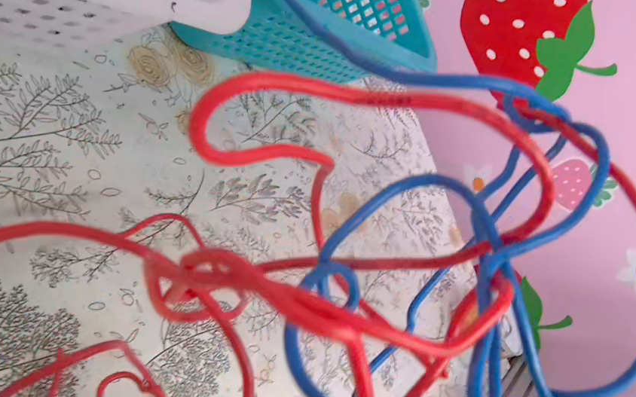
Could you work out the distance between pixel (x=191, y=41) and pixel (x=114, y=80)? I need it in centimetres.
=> 7.2 centimetres
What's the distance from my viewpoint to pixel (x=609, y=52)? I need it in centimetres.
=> 60.7 centimetres
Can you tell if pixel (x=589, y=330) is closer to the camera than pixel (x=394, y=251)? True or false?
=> false
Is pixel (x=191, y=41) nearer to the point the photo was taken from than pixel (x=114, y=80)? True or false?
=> false
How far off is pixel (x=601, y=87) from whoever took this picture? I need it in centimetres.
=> 61.4 centimetres
